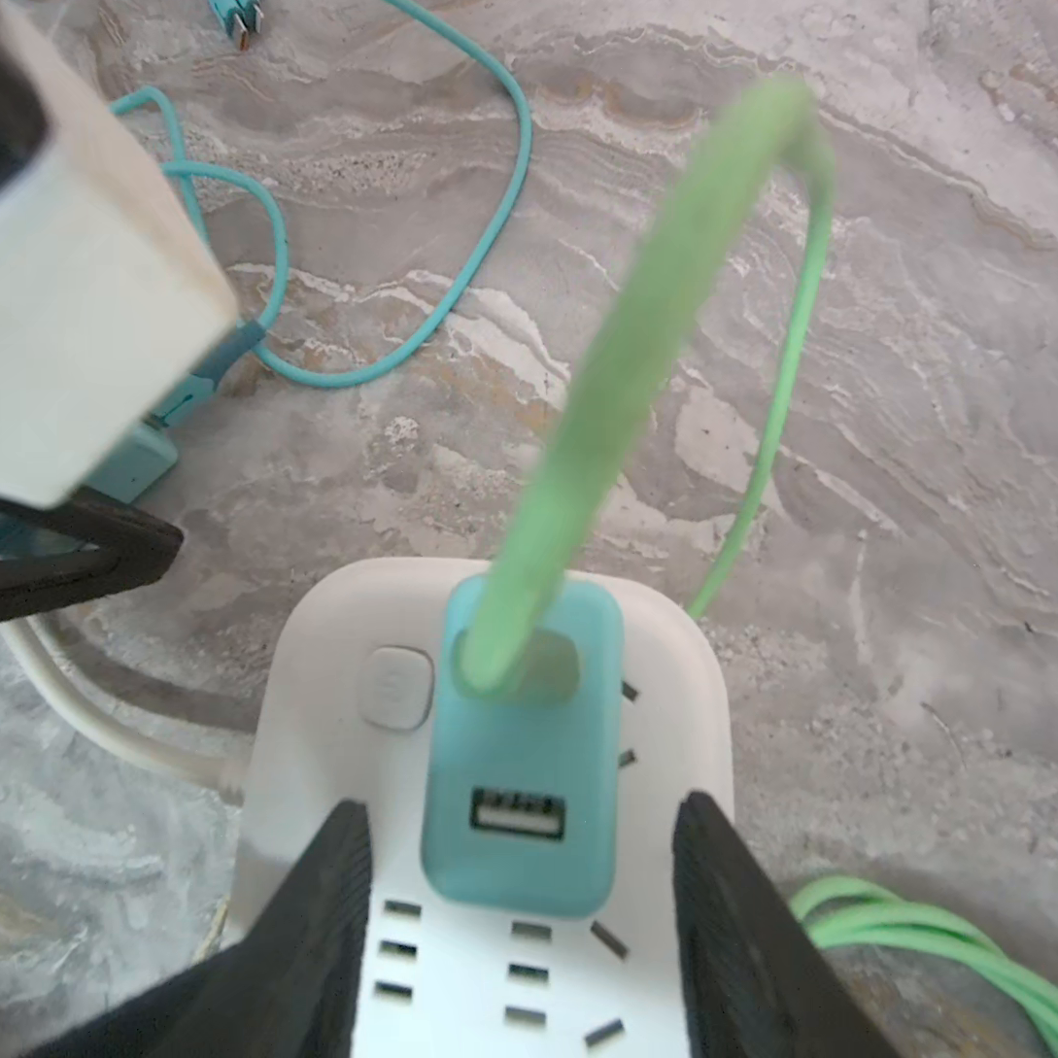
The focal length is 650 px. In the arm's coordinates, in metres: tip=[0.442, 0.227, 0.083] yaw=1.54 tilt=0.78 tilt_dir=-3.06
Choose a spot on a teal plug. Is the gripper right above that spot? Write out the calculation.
Teal plug: pixel (531, 750)
Going straight down, the gripper lands at: (501, 833)
Error right in the image ≈ 0.005 m
Error up in the image ≈ 0.011 m
Image right, in the arm's axes = (cos(yaw), sin(yaw)) = (cos(1.54), sin(1.54)) = (0.031, 1.000)
Image up, in the arm's axes = (-sin(yaw), cos(yaw)) = (-1.000, 0.031)
Move = error right × image right + error up × image up = 0.005 × (0.031, 1.000) + 0.011 × (-1.000, 0.031) = (-0.011, 0.005) m
Target = tip + move = (0.442, 0.227) + (-0.011, 0.005) = (0.431, 0.232) m
Distance to move = √((-0.011)² + 0.005²) = 0.012 m
Lined up (within 0.02 m)? 0.012 < 0.02, so yes
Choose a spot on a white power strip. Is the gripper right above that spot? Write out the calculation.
White power strip: pixel (480, 962)
Going straight down, the gripper lands at: (501, 833)
Error right in the image ≈ -0.008 m
Error up in the image ≈ -0.027 m
Image right, in the arm's axes = (cos(yaw), sin(yaw)) = (cos(1.54), sin(1.54)) = (0.031, 1.000)
Image up, in the arm's axes = (-sin(yaw), cos(yaw)) = (-1.000, 0.031)
Move = error right × image right + error up × image up = -0.008 × (0.031, 1.000) + (-0.027) × (-1.000, 0.031) = (0.027, -0.009) m
Target = tip + move = (0.442, 0.227) + (0.027, -0.009) = (0.469, 0.218) m
Distance to move = √(0.027² + (-0.009)²) = 0.028 m
Lined up (within 0.02 m)? 0.028 ≥ 0.02, so no
